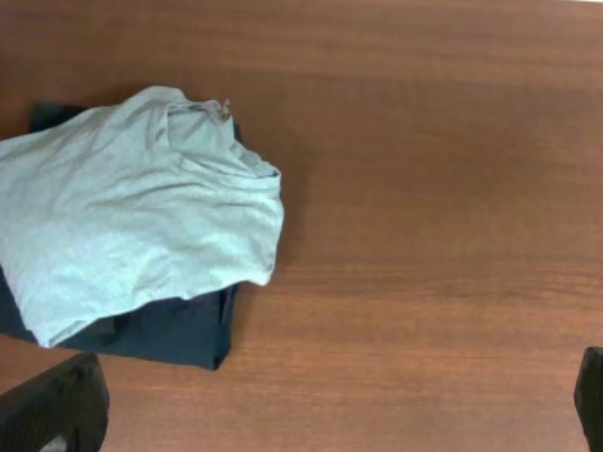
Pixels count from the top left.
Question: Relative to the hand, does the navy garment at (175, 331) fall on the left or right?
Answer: Left

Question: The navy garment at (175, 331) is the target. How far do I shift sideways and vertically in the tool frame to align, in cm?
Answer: Left by 15.7 cm, then down by 22.9 cm

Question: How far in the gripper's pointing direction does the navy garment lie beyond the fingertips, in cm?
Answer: Roughly 27.7 cm

